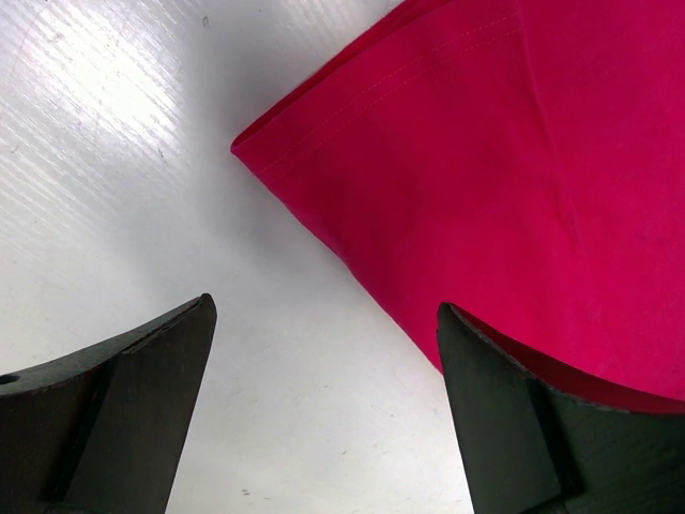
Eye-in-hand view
### sideways offset the red cloth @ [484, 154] vs gripper
7.5 cm to the right

### Determine if the end effector, advanced 4 cm along its pointing direction, would still be short of the red cloth.
Yes

